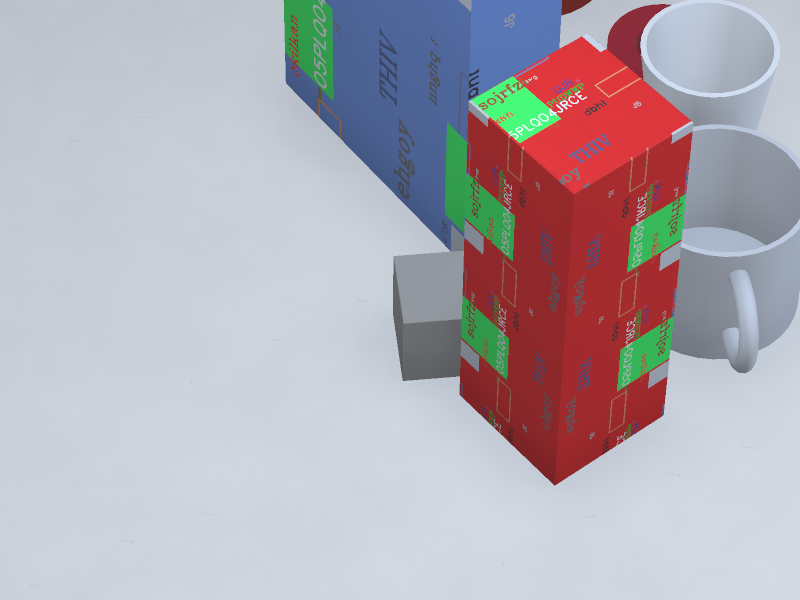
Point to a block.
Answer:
(428, 313)

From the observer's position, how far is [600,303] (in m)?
1.62

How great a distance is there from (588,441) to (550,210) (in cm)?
17.1

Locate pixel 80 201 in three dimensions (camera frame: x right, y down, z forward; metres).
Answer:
(-0.168, -0.052, 1.830)

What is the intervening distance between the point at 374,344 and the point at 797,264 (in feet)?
0.71

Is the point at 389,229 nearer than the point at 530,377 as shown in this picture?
No

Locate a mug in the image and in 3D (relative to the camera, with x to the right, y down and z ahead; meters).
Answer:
[737, 217], at (0.176, -0.043, 1.806)

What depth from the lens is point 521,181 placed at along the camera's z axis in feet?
5.19

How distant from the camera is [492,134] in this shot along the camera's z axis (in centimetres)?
158.2

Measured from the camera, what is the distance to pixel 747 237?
5.942 ft

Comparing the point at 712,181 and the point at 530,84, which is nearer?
the point at 530,84

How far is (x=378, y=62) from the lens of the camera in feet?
5.83

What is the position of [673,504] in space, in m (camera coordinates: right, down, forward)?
(0.134, 0.100, 1.701)

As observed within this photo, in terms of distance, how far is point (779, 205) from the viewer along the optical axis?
177.8 cm

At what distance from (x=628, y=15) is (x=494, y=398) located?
0.28 metres

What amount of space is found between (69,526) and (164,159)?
0.813 feet

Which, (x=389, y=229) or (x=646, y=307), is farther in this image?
(x=389, y=229)

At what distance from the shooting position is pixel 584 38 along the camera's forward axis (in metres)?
1.61

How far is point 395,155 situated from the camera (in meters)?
1.81
